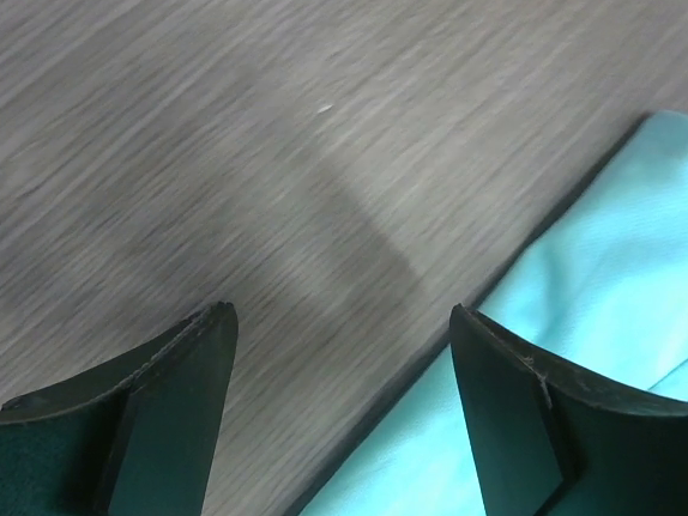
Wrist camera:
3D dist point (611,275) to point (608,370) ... 3.6 cm
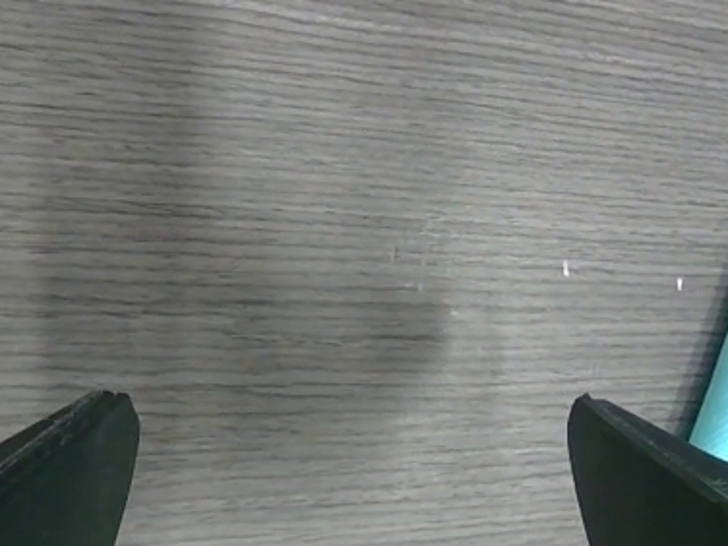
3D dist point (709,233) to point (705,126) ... 2.7 cm
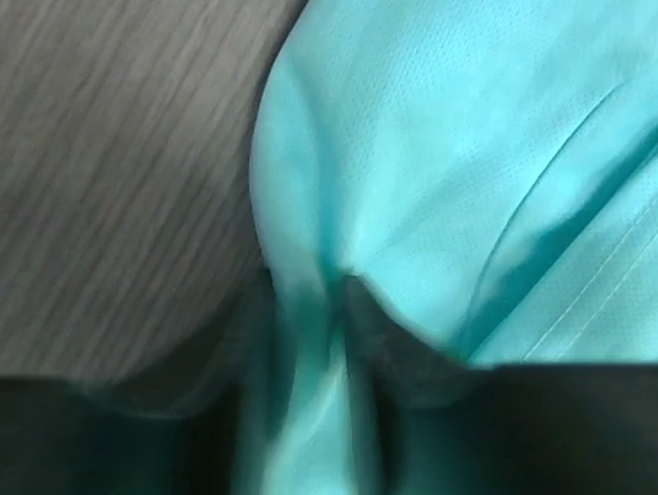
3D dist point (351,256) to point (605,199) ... 7.3 cm
